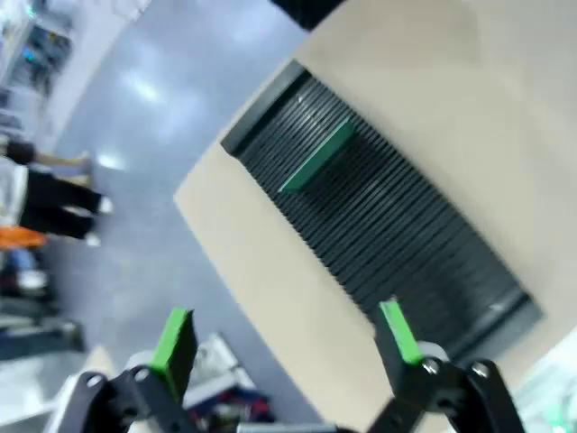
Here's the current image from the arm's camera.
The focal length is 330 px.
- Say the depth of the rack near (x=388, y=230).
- Roughly 15.5 in
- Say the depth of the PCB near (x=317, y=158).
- Roughly 16.4 in
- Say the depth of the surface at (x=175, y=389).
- Roughly 3.9 in
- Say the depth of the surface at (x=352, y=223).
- Roughly 16.3 in
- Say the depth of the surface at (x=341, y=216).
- Roughly 16.7 in
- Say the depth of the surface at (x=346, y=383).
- Roughly 16.4 in
